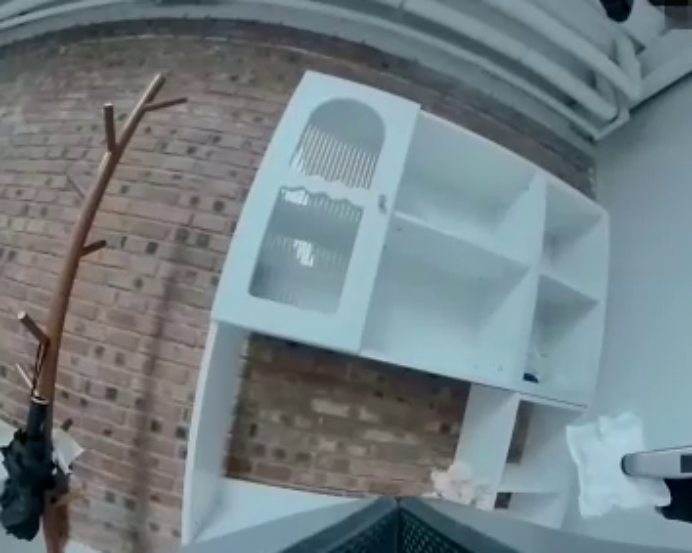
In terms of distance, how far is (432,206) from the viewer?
3.108ft

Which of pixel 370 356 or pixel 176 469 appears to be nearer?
pixel 370 356

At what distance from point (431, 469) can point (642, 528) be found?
784 mm

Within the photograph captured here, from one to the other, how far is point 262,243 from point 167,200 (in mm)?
574

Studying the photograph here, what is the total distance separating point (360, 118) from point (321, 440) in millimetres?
885

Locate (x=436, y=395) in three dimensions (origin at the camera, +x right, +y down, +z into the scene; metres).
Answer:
(0.293, 0.382, 0.871)

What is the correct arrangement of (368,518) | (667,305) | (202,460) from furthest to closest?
(667,305)
(202,460)
(368,518)

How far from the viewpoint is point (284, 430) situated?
799 mm

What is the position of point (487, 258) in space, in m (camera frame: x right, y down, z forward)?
(0.359, -0.057, 0.716)

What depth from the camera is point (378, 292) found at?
2.810ft

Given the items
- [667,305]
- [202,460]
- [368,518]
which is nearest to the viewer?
[368,518]

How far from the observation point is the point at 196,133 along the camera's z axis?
101.4 cm

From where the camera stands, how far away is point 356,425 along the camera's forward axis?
0.823m

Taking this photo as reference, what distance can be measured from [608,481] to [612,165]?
1.615m

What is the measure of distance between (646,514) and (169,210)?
6.101 feet

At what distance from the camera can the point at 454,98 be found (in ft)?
3.937

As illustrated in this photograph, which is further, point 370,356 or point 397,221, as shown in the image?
point 397,221

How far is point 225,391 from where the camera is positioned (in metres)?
0.683

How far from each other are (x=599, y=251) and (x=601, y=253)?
0.039ft

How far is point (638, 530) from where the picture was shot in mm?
432

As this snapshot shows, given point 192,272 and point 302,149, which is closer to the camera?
point 302,149

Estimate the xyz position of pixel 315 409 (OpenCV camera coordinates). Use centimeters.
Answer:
(-10.0, 39.1, 82.4)

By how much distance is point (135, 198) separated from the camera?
0.936 metres
